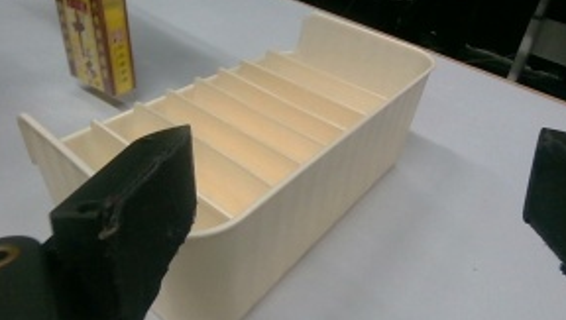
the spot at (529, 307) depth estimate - 24.9 cm
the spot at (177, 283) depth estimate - 18.4 cm
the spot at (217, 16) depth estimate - 57.2 cm
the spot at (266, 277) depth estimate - 22.4 cm
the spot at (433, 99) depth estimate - 44.0 cm
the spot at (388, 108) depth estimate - 24.6 cm
